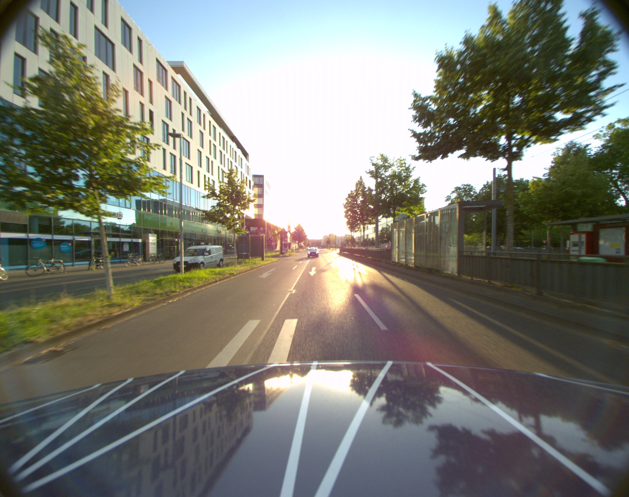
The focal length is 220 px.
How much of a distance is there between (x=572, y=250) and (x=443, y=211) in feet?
43.7

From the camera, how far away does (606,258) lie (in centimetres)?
1317

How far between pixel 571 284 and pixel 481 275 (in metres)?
2.33

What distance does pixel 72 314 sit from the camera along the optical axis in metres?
5.13

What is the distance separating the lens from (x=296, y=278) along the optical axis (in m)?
11.9

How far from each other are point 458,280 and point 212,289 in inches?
377

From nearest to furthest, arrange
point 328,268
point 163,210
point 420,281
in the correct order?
point 420,281, point 328,268, point 163,210

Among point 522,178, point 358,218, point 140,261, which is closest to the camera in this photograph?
point 140,261

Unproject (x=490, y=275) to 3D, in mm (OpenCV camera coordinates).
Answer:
(5026, 695, 6364)

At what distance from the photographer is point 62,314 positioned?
17.2 ft

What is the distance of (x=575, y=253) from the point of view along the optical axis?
14.5 metres

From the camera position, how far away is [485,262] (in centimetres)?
658

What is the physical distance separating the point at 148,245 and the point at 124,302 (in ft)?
71.4

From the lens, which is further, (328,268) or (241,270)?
(328,268)

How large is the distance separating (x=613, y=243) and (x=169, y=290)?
2326cm

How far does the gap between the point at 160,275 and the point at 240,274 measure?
18.7 ft

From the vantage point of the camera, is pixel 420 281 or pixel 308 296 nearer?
pixel 308 296

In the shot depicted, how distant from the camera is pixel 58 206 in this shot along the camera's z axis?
528 centimetres

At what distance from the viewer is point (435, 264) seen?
9.53 meters

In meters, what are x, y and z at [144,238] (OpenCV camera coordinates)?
(-19.28, -1.43, 24.87)

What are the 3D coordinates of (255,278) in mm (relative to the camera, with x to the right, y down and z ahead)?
(-3330, 1542, 12160)

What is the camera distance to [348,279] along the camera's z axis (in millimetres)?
10989

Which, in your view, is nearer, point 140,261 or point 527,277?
point 527,277
